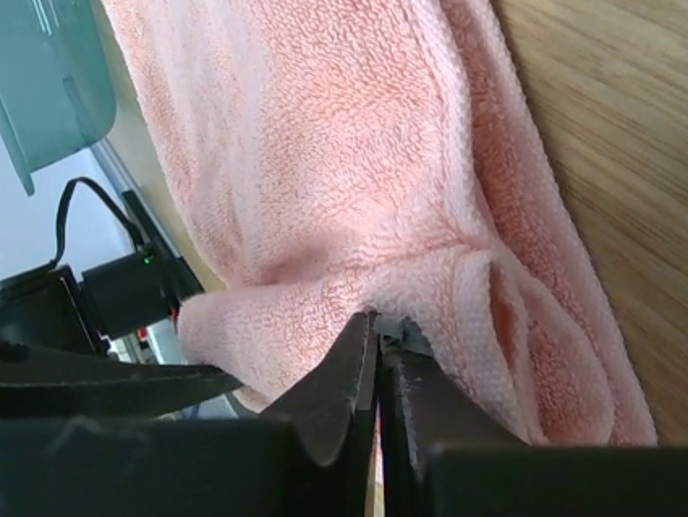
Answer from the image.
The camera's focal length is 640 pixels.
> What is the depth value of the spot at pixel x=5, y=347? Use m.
0.212 m
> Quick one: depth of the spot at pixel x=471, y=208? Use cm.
11.7 cm
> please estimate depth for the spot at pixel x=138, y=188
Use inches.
22.0 in
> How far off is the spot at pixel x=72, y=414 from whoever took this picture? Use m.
0.222 m
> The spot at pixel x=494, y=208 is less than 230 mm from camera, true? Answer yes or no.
Yes
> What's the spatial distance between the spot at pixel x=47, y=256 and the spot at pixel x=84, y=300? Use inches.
15.1 in
